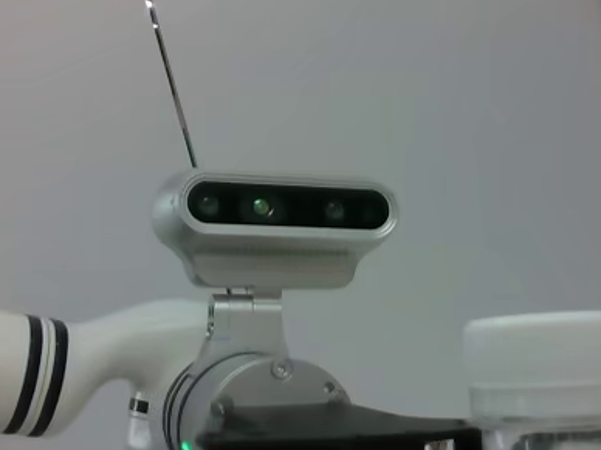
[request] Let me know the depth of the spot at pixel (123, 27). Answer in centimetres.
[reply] 75.9cm
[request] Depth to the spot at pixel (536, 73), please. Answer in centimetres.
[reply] 81.3cm
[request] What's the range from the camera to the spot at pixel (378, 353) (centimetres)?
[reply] 80.0cm
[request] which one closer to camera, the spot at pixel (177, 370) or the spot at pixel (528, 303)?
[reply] The spot at pixel (177, 370)
